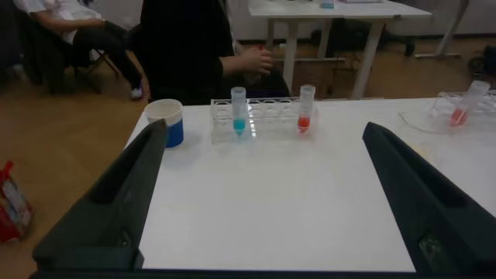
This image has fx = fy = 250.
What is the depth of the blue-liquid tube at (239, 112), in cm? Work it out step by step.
Real size: about 10.8 cm
Endpoints: (238, 87), (240, 135)
Size in the image = sqrt((240 - 238)^2 + (135 - 87)^2) = 48 px
Distance from the camera = focal length * real size / size in the image = 250 * 10.8 / 48 = 56.2 cm
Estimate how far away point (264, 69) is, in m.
1.05
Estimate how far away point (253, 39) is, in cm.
343.1
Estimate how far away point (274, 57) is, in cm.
292.6
